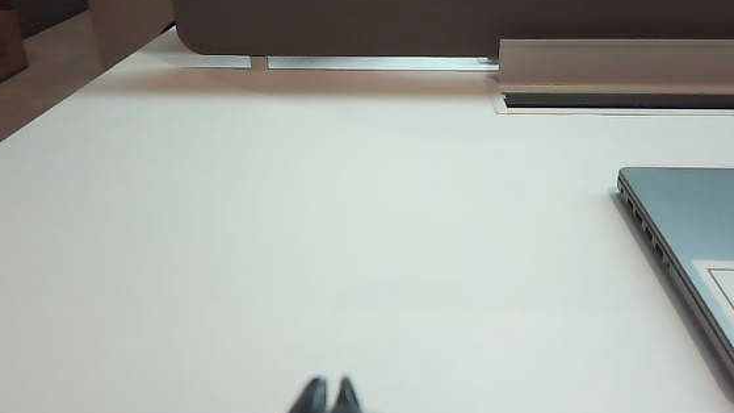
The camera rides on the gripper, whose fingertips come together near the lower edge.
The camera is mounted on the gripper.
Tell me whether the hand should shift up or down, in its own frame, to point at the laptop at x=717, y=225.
down
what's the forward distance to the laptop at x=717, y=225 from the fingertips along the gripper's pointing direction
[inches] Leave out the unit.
10.8
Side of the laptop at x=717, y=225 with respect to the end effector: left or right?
right
